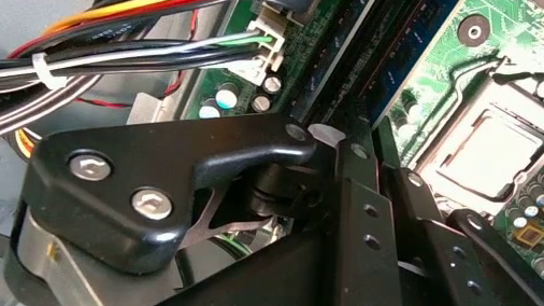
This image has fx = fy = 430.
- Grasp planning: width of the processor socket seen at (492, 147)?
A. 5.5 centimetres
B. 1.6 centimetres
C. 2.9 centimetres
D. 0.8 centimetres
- A.
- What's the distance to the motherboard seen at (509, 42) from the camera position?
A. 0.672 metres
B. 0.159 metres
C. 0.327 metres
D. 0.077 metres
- B.
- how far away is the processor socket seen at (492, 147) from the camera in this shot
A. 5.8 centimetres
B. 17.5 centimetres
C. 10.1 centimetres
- B.
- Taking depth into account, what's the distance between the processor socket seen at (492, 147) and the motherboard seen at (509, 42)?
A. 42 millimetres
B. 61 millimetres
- A.
